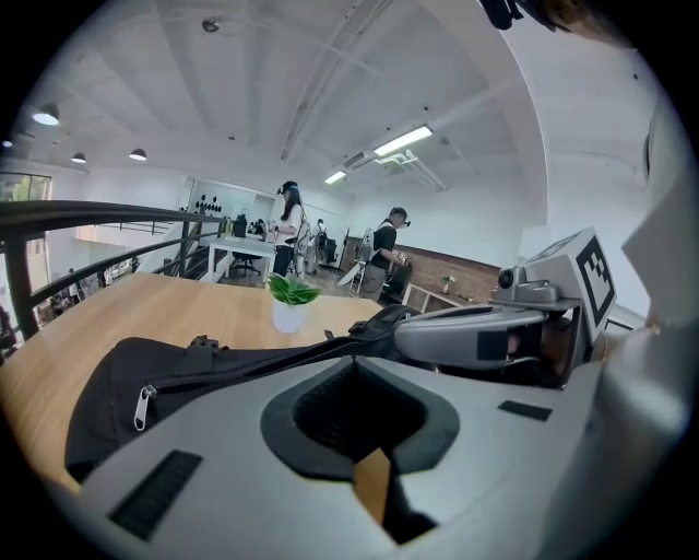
camera depth of point (x=462, y=242):
265 centimeters
camera depth of point (x=206, y=266):
189 centimeters
camera depth of point (x=257, y=253):
177 centimeters
camera depth of point (x=498, y=238):
211 centimeters
camera depth of point (x=470, y=276):
251 centimeters
camera depth of point (x=240, y=330):
38 centimeters
camera-to-point (x=347, y=151) distance:
364 centimeters
